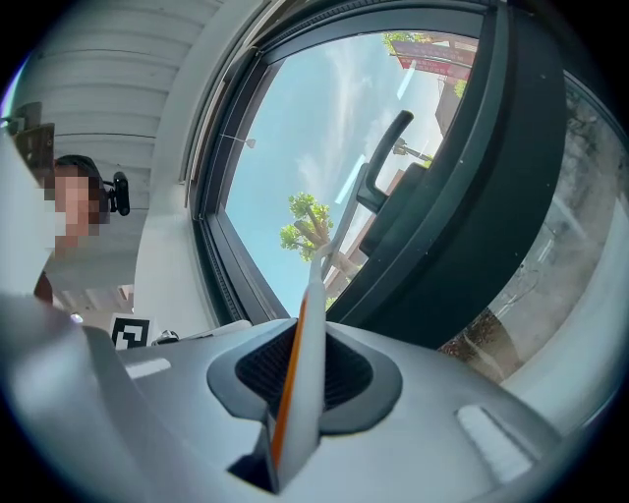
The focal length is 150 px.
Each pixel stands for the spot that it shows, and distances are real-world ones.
Q1. Calculate the distance from the spot at <236, 260> to the spot at <257, 319>. No need to be exact.
A1. 9in

Q2. Range to the spot at <236, 260>? No need to be exact.
A2. 20in

Q3. In this picture, how far from the camera is the spot at <257, 319>? No need to be exact.
A3. 14in

